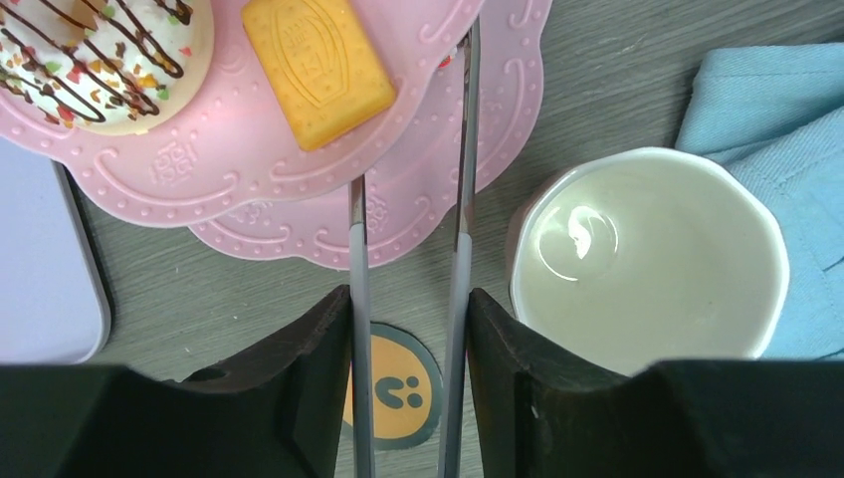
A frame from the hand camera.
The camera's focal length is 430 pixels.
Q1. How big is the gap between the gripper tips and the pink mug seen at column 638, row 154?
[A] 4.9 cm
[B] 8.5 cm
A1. B

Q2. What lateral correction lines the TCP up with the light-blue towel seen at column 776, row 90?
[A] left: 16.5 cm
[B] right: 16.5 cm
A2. B

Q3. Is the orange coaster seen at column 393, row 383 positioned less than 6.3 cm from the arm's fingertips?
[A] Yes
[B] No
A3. B

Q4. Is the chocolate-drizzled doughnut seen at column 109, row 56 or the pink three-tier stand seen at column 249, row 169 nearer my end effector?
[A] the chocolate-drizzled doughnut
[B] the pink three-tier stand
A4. B

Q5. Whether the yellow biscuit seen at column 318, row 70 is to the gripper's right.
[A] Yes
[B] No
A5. B

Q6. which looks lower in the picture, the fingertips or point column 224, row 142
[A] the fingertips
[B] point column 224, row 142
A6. A

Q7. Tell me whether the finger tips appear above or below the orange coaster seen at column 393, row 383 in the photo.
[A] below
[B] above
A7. B

